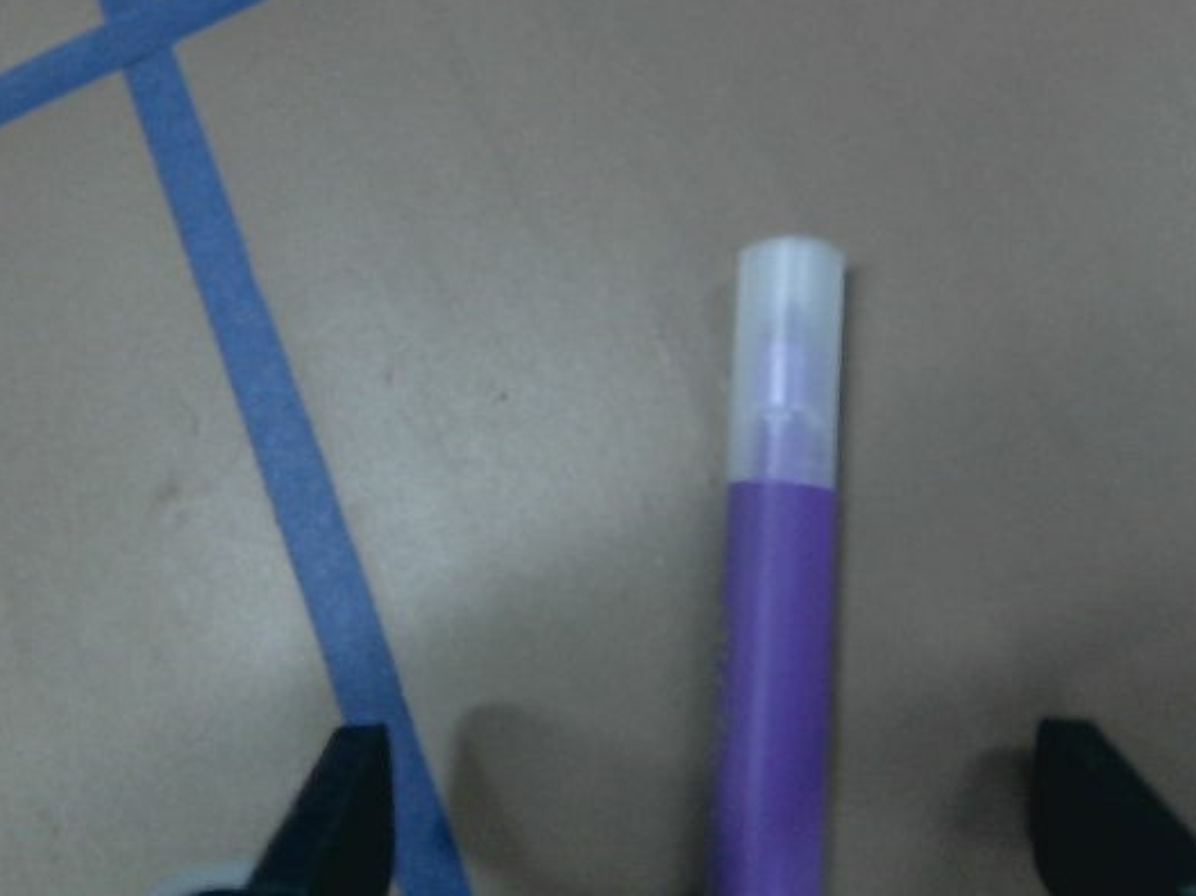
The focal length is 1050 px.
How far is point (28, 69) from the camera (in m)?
0.19
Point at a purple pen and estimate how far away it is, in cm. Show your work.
Position in the image: (770, 806)
Opposite edges: (726, 565), (832, 569)
Apparent span = √((832 − 726)² + (569 − 565)²) = 106 px
Physical span ≈ 1.5 cm
Distance from the camera = focal length × physical span / apparent span = 1050 × 1.5 / 106 = 14.9 cm
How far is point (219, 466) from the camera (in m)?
0.17
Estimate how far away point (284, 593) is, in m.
0.17
